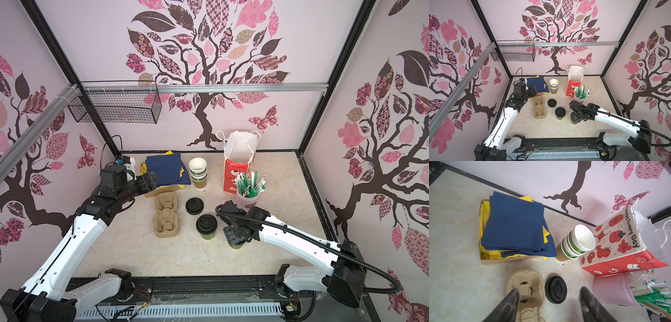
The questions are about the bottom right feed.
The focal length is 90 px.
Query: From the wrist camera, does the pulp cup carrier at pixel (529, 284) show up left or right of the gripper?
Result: Left.
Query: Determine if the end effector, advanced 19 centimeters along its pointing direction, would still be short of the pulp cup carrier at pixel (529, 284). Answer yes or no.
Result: No.
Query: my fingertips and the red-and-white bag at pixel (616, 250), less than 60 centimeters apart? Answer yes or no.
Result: Yes.
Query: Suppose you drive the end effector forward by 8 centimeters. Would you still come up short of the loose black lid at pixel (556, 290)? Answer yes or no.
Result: Yes.
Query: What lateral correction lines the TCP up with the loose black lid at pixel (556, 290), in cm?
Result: Right: 2.9 centimeters.
